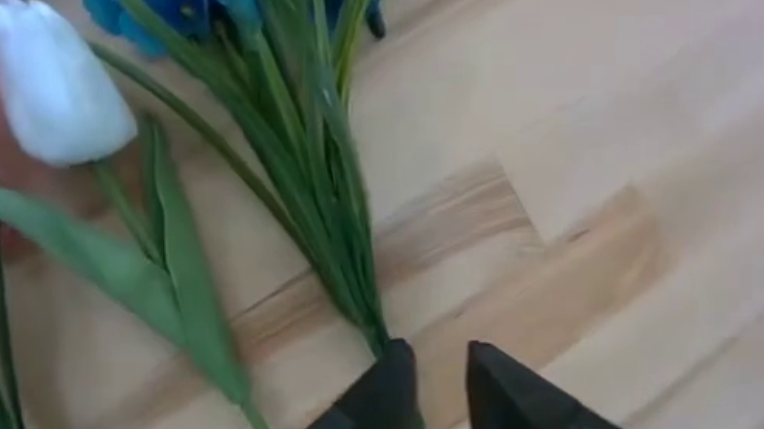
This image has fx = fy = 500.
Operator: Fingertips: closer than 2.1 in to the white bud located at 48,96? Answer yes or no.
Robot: no
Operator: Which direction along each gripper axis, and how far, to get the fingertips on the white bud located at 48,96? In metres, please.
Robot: left: 0.102 m, up: 0.055 m, forward: 0.042 m
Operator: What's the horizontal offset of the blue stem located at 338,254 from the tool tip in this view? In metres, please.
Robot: left: 0.029 m
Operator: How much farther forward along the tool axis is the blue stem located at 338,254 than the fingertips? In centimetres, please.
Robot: 6.1 cm
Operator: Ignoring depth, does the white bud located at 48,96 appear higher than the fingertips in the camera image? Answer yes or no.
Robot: yes
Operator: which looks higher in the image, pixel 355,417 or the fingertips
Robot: the fingertips
